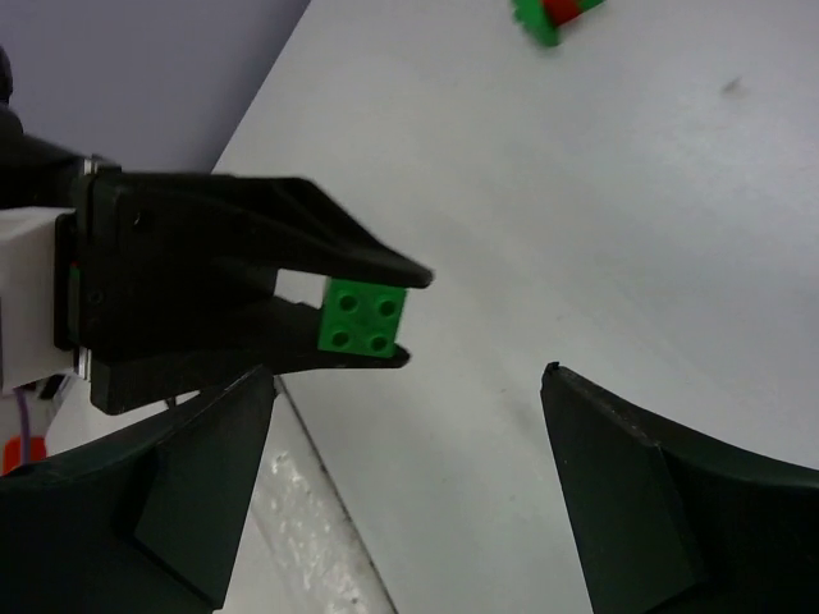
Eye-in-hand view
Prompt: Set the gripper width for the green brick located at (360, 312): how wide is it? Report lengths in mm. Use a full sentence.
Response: The estimated width of the green brick located at (360, 312) is 31mm.

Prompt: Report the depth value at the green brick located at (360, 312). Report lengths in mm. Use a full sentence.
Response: The green brick located at (360, 312) appears at a camera distance of 200mm.

